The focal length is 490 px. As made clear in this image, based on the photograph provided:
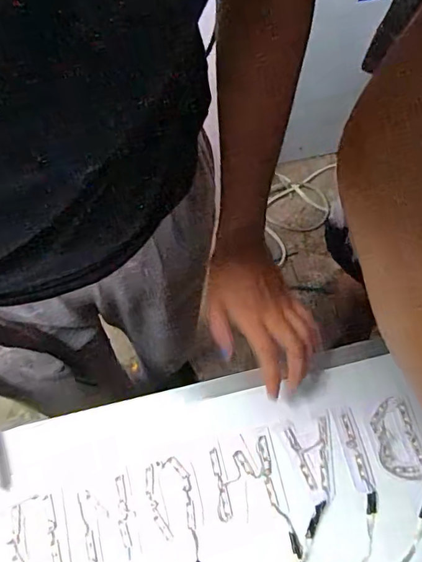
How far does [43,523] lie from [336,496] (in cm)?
27.4

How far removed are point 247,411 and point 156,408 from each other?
91 millimetres

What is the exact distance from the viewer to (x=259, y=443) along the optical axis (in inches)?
18.84

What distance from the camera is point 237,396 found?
1.621 feet

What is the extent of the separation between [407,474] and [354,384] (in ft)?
0.32

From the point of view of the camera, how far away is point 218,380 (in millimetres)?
501

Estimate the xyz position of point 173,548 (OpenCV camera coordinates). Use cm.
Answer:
(-3.4, 24.4, 44.4)

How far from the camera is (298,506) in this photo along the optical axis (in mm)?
456

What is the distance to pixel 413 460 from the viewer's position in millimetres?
470

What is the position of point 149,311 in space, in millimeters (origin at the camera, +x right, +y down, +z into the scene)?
(-68, 34, 546)

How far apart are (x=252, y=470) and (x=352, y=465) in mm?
98

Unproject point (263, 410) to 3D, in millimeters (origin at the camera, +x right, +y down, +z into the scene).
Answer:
(53, 131, 490)

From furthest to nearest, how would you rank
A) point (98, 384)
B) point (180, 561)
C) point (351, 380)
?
point (98, 384), point (351, 380), point (180, 561)

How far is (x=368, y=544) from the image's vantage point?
44.5 centimetres

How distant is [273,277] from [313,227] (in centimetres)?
106.2

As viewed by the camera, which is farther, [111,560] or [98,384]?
[98,384]

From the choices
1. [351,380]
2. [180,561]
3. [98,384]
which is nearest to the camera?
[180,561]

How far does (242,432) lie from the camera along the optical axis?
18.97 inches

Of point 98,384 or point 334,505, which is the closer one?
point 334,505

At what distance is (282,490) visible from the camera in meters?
0.46

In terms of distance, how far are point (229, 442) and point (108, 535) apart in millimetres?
138

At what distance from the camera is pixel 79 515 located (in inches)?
17.94
